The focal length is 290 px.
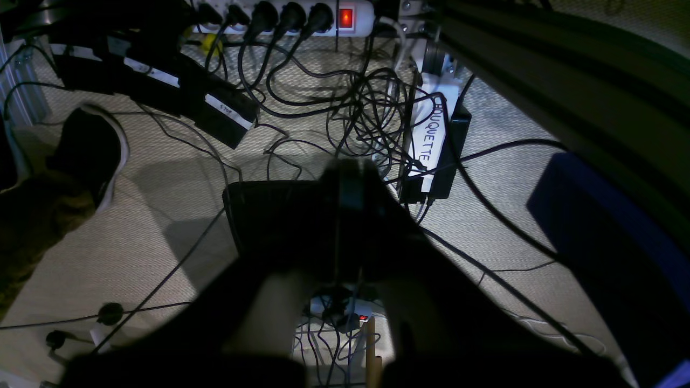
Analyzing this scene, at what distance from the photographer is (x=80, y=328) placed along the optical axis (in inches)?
33.51
